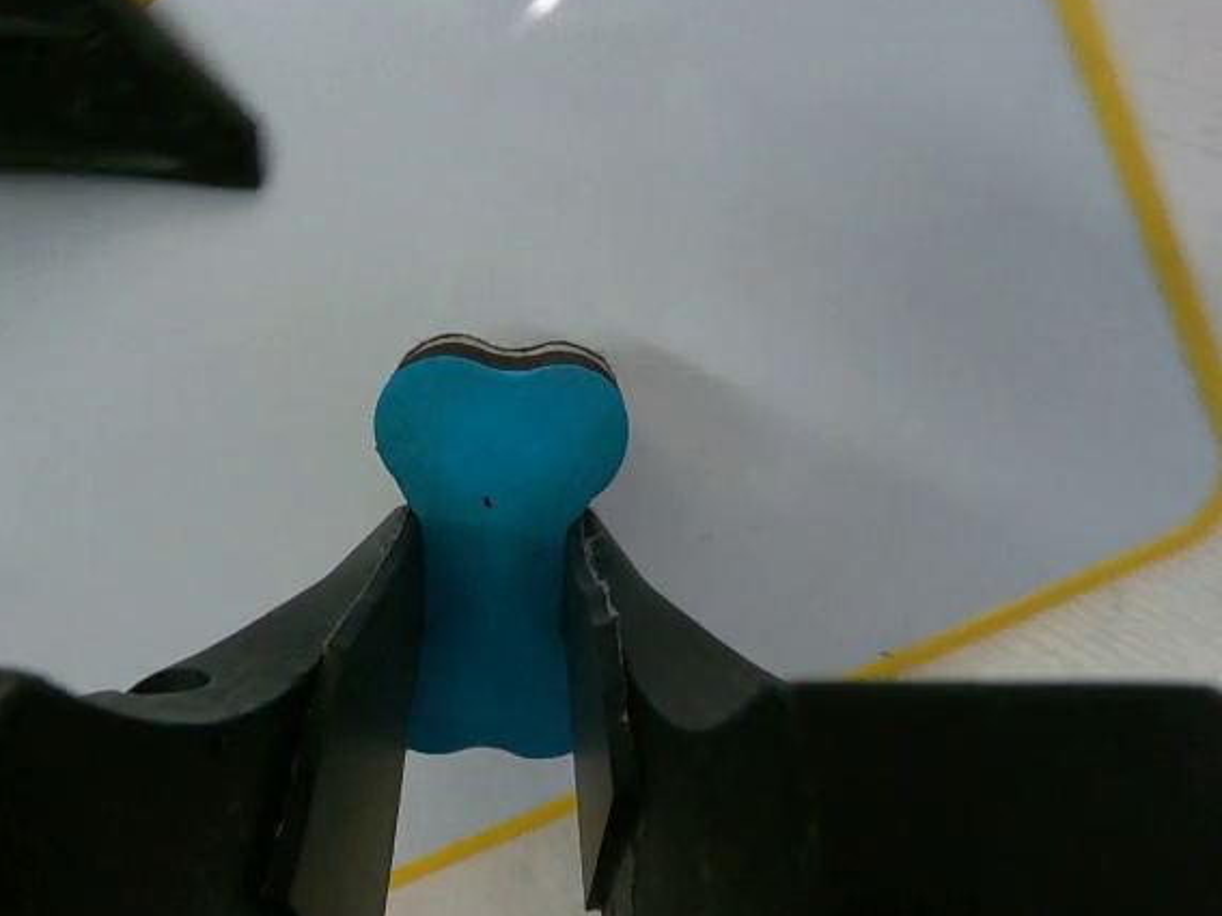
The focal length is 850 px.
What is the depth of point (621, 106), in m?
0.157
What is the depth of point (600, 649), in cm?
8.7
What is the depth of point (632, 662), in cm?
8.2
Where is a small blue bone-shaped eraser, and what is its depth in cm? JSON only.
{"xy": [501, 442], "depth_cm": 13.0}
